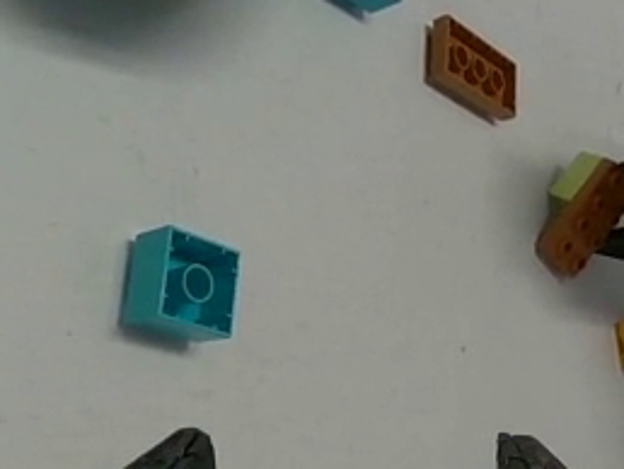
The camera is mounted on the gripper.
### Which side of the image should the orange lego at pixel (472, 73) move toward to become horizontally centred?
Left.

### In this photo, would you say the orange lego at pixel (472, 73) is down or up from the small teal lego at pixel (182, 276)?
Up.

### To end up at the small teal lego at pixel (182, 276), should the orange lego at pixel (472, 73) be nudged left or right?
Left.

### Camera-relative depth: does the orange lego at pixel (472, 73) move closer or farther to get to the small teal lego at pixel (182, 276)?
Closer.

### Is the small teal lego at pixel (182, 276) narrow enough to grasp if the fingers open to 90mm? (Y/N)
Y.

